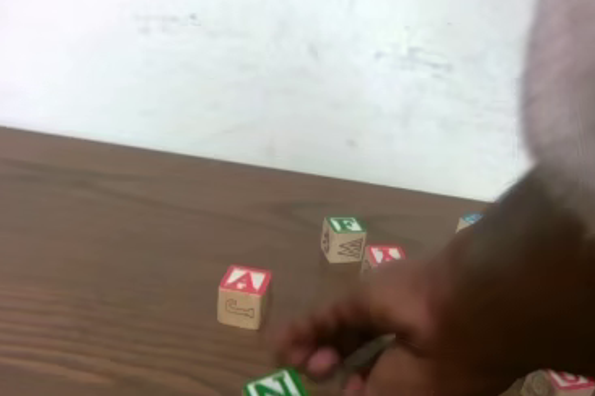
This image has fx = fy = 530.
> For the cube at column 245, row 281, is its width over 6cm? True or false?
False
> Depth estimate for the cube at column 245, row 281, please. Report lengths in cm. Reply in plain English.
The cube at column 245, row 281 appears at a camera distance of 35.8cm.
